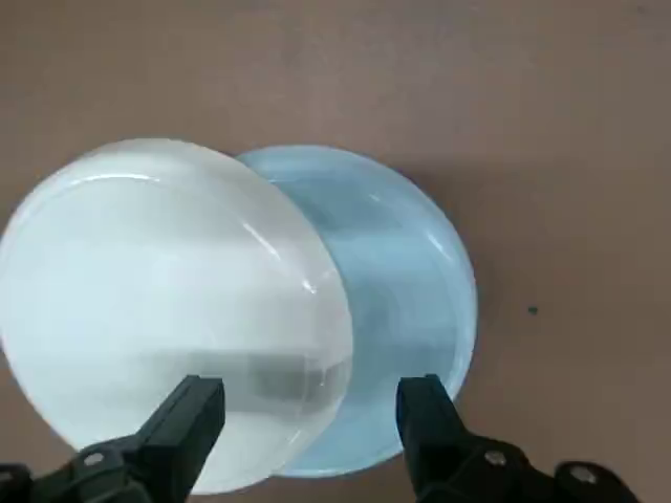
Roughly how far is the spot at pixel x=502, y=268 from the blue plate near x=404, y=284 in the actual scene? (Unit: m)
About 0.059 meters.
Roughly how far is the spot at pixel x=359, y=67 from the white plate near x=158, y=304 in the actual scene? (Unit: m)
About 0.137 meters.
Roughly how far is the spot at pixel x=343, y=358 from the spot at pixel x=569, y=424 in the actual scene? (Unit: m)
About 0.150 meters.
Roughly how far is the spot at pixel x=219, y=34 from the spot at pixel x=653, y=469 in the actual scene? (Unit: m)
About 0.339 meters.
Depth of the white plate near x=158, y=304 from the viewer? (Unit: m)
It's 0.170 meters away.
